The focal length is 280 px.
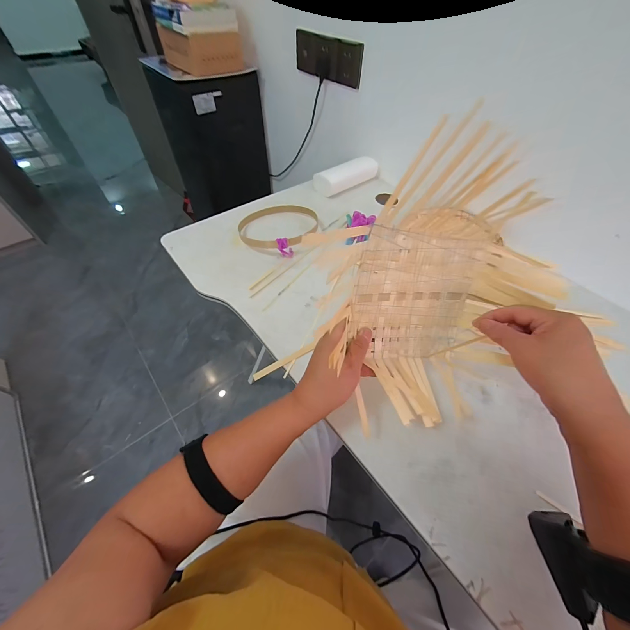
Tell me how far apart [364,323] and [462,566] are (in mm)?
274

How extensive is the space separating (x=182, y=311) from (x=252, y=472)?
4.230 feet

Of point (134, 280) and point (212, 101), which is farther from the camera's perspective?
point (134, 280)

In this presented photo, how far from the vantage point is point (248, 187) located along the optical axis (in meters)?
1.172

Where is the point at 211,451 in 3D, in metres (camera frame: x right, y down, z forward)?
(-0.106, 0.141, 0.284)

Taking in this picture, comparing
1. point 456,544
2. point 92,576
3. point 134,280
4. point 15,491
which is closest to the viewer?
point 92,576

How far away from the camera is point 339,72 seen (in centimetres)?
72.4

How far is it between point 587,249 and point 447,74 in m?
0.557

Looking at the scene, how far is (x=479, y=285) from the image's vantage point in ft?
1.136

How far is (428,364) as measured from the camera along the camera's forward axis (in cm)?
37.5

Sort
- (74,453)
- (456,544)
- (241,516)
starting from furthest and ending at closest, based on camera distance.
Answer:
(74,453), (241,516), (456,544)

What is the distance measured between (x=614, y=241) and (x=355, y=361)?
24.71 inches

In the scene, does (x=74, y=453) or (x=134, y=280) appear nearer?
(x=74, y=453)

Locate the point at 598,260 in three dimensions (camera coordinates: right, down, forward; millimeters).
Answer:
(594, -113, 578)

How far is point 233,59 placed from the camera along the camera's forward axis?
0.866 m

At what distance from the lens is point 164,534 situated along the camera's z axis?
0.819ft

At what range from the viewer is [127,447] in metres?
1.015

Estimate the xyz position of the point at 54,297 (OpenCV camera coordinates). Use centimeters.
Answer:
(-130.3, -8.9, 137.8)

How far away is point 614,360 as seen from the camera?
1.515ft

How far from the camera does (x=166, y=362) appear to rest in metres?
1.241

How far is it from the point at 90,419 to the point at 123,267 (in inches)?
44.33

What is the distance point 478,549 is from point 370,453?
0.464ft

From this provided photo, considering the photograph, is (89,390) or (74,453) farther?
(89,390)
